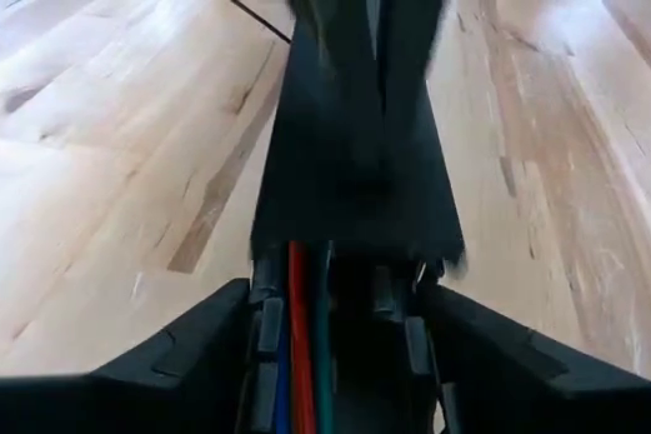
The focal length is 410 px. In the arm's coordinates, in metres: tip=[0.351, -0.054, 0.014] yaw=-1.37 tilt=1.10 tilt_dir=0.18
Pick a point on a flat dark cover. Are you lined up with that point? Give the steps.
Flat dark cover: pixel (352, 188)
Spot straight below the gripper: (336, 300)
Gap right in the image ≈ 0.003 m
Gap up in the image ≈ 0.020 m
Image right, in the arm's axes = (cos(yaw), sin(yaw)) = (cos(-1.37), sin(-1.37)) = (0.199, -0.980)
Image up, in the arm's axes = (-sin(yaw), cos(yaw)) = (0.980, 0.199)
Move = gap right · image right + gap up · image up = 0.003 · (0.199, -0.980) + 0.020 · (0.980, 0.199) = (0.020, 0.001) m
Target = tip + move = (0.351, -0.054) + (0.020, 0.001) = (0.371, -0.053) m
Distance to move = √(0.020² + 0.001²) = 0.02002 m
Lined up (within 0.02 m)? 0.02002 ≥ 0.02, so no
